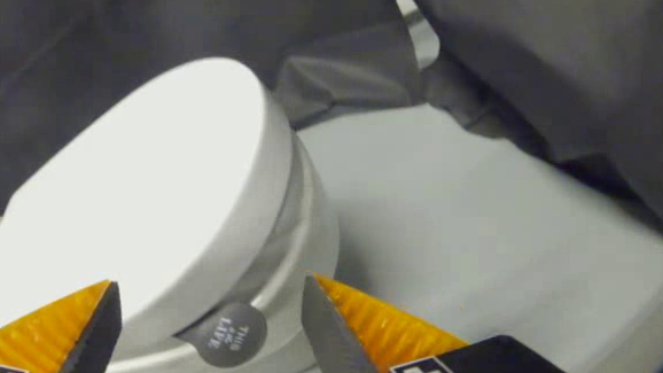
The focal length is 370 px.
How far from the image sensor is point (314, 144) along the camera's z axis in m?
1.015

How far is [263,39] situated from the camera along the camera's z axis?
2.826ft

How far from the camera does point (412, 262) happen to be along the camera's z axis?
65.9 cm

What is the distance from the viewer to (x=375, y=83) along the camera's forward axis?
3.184 ft

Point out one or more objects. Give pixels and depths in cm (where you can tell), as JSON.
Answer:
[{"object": "bowl", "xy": [312, 245]}, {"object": "dark round sticker", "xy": [231, 334]}, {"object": "pale floor", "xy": [500, 227], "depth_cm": 63.2}, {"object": "toilet lid", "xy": [145, 191]}]

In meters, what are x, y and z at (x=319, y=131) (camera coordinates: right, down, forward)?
(-0.032, -0.178, 1.047)

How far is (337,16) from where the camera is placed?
2.761 feet

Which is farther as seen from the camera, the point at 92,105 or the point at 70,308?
the point at 92,105

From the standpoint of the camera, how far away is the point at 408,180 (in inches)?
31.52

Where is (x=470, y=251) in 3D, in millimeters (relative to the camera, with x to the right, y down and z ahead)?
(259, 138, 625)

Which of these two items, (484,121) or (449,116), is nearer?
(484,121)

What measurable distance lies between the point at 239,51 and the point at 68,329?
36.08 inches

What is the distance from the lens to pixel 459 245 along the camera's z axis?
64.5cm

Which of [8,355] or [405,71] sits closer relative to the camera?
[8,355]

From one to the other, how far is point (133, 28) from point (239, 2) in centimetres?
27.8

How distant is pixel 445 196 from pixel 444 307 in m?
0.258

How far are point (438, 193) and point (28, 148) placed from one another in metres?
1.072

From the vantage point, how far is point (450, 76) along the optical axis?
2.840 feet
